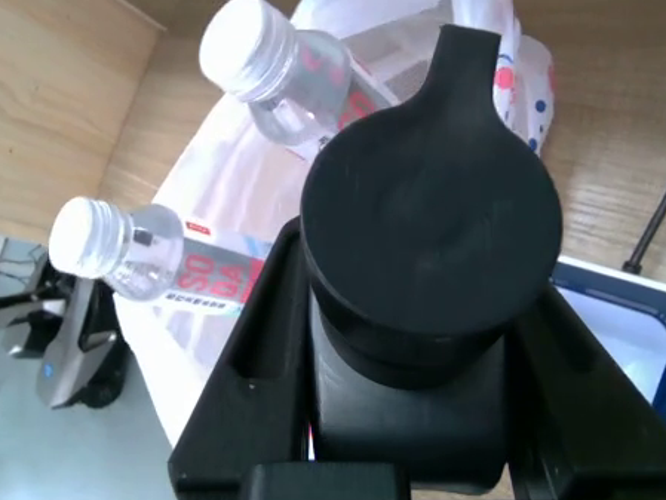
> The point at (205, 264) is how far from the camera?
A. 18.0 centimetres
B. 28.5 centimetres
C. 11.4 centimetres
B.
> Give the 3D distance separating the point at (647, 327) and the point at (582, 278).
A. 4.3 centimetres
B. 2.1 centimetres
A.
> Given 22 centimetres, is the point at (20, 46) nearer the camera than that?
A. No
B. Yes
A.
